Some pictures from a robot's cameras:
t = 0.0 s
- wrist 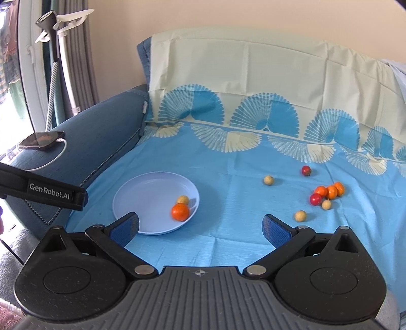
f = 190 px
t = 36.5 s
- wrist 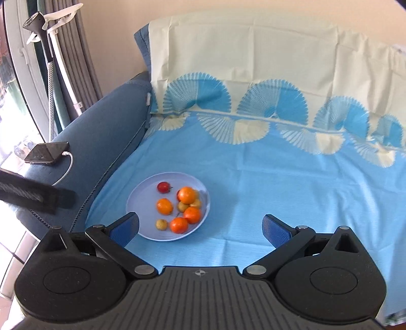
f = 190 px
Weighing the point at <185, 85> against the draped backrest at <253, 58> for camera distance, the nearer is the draped backrest at <253, 58>.
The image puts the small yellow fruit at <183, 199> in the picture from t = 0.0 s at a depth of 40cm.
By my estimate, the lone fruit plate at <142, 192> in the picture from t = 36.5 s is 46cm from the camera.
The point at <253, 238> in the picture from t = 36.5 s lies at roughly 37cm from the camera.
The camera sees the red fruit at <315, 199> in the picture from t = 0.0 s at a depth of 40cm.
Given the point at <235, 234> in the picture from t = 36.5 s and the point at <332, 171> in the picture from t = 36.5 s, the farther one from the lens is the point at <332, 171> in the picture from t = 36.5 s.
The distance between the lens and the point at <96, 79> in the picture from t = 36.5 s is 90cm.
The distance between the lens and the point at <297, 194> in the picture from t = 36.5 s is 43cm.
